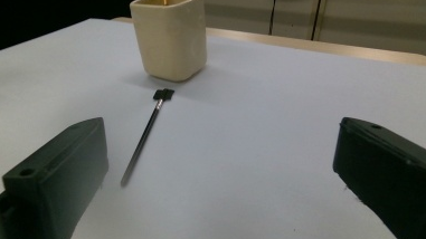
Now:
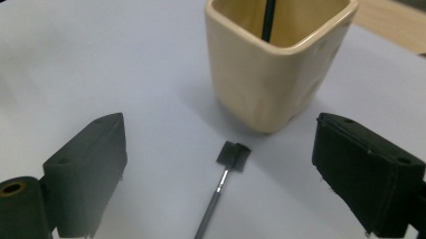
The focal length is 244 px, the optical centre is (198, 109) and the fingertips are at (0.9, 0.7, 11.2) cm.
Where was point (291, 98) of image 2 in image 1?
[186, 44]
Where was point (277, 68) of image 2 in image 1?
[171, 17]
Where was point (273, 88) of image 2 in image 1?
[173, 33]
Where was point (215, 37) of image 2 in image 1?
[138, 18]
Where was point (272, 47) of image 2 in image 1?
[165, 6]
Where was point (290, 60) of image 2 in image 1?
[175, 11]
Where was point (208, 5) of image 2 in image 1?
[132, 3]
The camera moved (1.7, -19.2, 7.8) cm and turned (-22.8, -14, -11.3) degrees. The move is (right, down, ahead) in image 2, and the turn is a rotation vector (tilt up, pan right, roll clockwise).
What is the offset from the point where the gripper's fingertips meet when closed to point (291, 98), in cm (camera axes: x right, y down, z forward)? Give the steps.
Match in image 1: (186, 44)
Lens distortion: small
Corrected for the turn = (186, 44) rotated by (22.8, 14, 11.3) degrees = (279, -78)
Disparity in y = -78 − 98 = -176 px
Pixels from centre = -78 − 109 = -187 px
Depth = (focal length × move down − pixels from centre × move ahead) / disparity = (244 × (-19.2) − (-187) × 7.8) / (-176) = (-4684.8 − (-1458.6)) / (-176) = -3226.2 / (-176) = 18.3 cm
Right of the camera = (x − centre x) × depth / focal length = (291 − 198) × 18.3 / 244 = 7.0 cm
Down from the camera = (y − centre y) × depth / focal length = (98 − 109) × 18.3 / 244 = -0.8 cm
From the fingertips = (right, down, depth) − fingertips = (7.0, -0.8, 18.3) − (0.9, 0.7, 11.2) = (6.1, -1.5, 7.1) cm
If I closed now, would that point be between the fingertips? no
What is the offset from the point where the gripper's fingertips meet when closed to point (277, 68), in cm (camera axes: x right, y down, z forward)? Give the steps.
Match in image 1: (171, 17)
Lens distortion: small
Corrected for the turn = (171, 17) rotated by (22.8, 14, 11.3) degrees = (269, -123)
Disparity in y = -123 − 68 = -191 px
Pixels from centre = -123 − 109 = -232 px
Depth = (focal length × move down − pixels from centre × move ahead) / disparity = (244 × (-19.2) − (-232) × 7.8) / (-191) = (-4684.8 − (-1809.6)) / (-191) = -2875.2 / (-191) = 15.1 cm
Right of the camera = (x − centre x) × depth / focal length = (277 − 198) × 15.1 / 244 = 4.9 cm
Down from the camera = (y − centre y) × depth / focal length = (68 − 109) × 15.1 / 244 = -2.5 cm
From the fingertips = (right, down, depth) − fingertips = (4.9, -2.5, 15.1) − (0.9, 0.7, 11.2) = (4.0, -3.2, 3.9) cm
If I closed now, would that point be between the fingertips? no
